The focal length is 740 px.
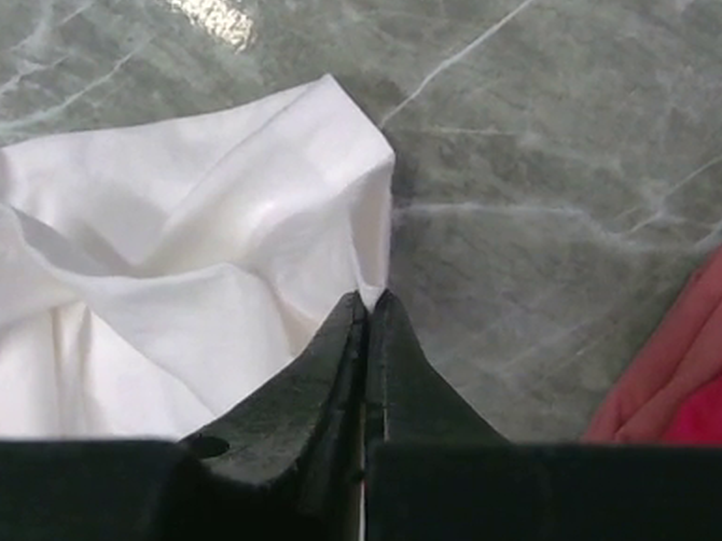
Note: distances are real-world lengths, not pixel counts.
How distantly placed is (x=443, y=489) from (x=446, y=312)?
258 millimetres

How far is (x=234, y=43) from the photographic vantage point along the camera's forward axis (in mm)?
268

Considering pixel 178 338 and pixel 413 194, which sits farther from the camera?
pixel 413 194

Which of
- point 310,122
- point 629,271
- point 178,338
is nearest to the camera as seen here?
point 178,338

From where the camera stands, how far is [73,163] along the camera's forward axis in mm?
272

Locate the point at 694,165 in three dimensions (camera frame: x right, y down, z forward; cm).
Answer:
(13.2, -4.2, 28.1)

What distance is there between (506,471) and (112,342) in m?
0.256

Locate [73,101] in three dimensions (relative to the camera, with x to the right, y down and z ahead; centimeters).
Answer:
(-10.6, -6.2, 27.1)

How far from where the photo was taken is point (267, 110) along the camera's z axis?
270mm

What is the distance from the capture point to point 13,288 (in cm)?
26.5

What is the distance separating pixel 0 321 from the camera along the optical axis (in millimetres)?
267

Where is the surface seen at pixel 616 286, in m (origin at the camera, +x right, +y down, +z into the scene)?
(0.102, 0.006, 0.289)

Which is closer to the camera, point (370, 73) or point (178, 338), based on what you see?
point (178, 338)

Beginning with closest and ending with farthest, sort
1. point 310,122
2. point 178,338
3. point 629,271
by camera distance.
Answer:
point 178,338
point 310,122
point 629,271

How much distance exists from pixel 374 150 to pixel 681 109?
0.123 m

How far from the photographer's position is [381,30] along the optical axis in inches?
10.56

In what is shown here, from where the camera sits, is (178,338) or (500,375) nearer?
(178,338)

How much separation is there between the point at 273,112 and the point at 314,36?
3.2 centimetres

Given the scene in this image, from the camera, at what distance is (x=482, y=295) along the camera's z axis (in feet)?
0.946

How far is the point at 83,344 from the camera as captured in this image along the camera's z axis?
0.273m

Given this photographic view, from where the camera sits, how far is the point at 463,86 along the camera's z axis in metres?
0.273

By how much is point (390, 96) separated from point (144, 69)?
0.091 metres

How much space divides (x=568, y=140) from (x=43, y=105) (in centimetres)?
19.7
